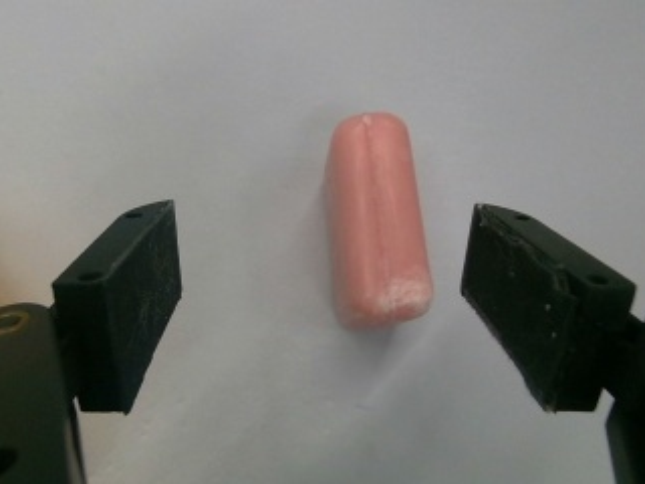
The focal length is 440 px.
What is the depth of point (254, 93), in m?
0.225
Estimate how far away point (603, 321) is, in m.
0.072
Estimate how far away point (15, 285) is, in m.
0.198
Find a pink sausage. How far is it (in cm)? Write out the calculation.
Position in the image: (381, 273)
Endpoints: (369, 113), (386, 324)
Apparent span = √((386 - 369)² + (324 - 113)²) = 212 px
True span ≈ 7.7 cm
Depth = focal length × true span / apparent span = 440 × 7.7 / 212 = 16.0 cm
